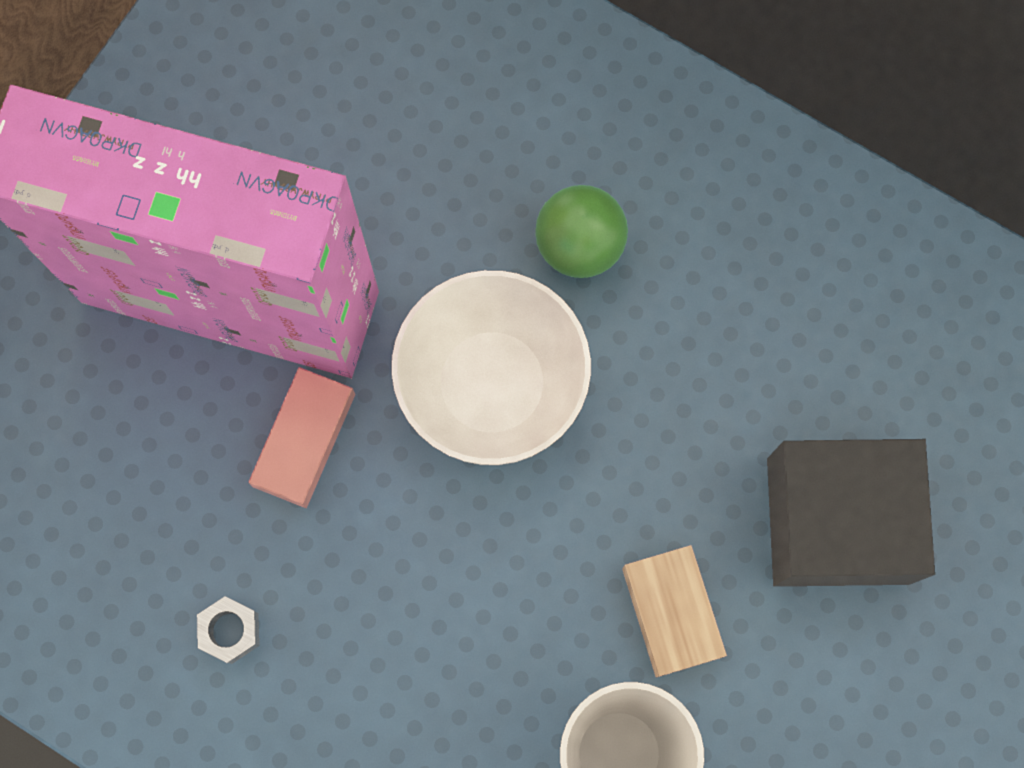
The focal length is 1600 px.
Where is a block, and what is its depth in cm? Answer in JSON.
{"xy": [673, 611], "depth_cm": 89.9}
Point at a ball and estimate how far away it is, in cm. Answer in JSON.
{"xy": [581, 231], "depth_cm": 91.5}
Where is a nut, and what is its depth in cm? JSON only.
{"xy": [208, 625], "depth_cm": 90.2}
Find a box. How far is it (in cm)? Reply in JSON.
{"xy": [188, 230], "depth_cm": 75.6}
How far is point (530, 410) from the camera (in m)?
0.941
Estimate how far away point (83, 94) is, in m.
0.989
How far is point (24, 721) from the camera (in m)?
0.907
